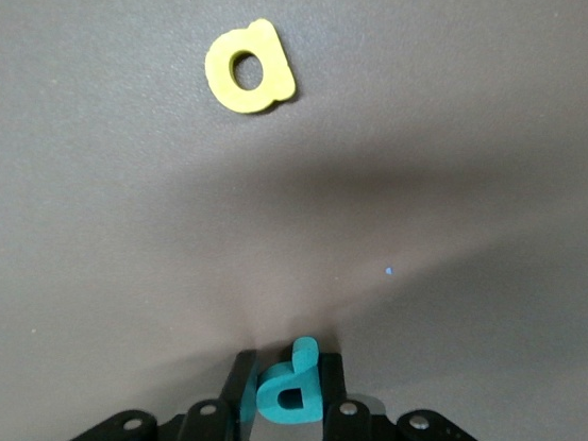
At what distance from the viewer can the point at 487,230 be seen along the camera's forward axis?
13.9 cm

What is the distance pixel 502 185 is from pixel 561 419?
0.098 m

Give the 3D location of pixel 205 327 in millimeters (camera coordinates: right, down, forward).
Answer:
(-33, 40, 155)

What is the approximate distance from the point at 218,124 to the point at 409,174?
66mm

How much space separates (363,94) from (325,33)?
0.022m

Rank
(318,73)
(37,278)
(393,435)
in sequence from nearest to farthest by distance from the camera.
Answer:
1. (393,435)
2. (318,73)
3. (37,278)

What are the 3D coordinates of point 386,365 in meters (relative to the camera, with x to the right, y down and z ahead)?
(0.035, 0.055, 0.154)

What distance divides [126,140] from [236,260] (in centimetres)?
5.5

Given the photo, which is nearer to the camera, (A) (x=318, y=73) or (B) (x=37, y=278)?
(A) (x=318, y=73)

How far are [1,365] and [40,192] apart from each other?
0.073 m

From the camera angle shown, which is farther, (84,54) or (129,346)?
(129,346)

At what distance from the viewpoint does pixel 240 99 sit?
0.129m

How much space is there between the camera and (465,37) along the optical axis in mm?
125

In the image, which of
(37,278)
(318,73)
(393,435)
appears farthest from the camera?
(37,278)

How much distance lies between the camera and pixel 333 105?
133 millimetres

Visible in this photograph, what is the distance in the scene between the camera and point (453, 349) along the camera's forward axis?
151 mm

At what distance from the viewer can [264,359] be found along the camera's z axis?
15.7 cm

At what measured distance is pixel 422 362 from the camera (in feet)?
0.501

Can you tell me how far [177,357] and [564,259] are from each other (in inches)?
5.76

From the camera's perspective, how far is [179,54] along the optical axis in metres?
0.133

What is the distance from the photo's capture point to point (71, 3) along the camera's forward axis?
5.17 inches

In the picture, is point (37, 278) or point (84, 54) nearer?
point (84, 54)

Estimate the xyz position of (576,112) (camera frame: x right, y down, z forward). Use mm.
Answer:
(92, -35, 128)
